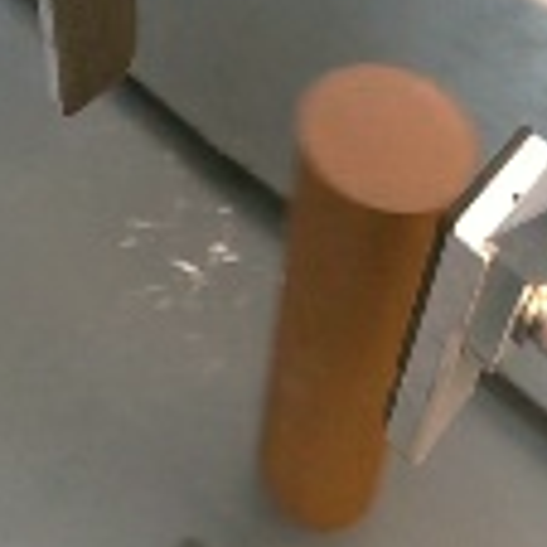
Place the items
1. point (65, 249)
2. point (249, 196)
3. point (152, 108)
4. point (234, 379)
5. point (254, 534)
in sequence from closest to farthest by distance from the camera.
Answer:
point (254, 534) → point (234, 379) → point (65, 249) → point (249, 196) → point (152, 108)

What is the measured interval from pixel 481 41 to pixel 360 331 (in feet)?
0.41

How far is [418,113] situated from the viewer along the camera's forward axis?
184 millimetres

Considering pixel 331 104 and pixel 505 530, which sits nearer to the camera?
pixel 331 104

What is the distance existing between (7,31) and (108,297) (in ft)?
0.46

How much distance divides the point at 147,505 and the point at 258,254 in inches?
3.74

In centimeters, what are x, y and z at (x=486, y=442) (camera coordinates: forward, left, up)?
(26.2, -7.1, -4.3)

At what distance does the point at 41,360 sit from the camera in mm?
258

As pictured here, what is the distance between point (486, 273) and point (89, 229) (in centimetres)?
20.6

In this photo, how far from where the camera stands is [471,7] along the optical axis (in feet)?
0.92

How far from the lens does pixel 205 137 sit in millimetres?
319

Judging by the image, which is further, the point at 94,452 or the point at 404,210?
the point at 94,452

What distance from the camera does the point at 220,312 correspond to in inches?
11.02

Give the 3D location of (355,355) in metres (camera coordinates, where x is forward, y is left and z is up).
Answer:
(0.190, -0.020, -0.016)

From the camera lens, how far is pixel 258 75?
1.014ft

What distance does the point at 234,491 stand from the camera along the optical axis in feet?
0.79

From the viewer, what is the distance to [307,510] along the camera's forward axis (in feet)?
0.76

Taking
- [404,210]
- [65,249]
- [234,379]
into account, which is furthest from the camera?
[65,249]

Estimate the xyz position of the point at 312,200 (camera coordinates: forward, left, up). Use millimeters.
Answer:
(174, -8, 12)

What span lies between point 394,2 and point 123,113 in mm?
120

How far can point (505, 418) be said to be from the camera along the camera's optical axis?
0.27m

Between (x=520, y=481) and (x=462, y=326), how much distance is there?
0.484 ft

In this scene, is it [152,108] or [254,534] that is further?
[152,108]
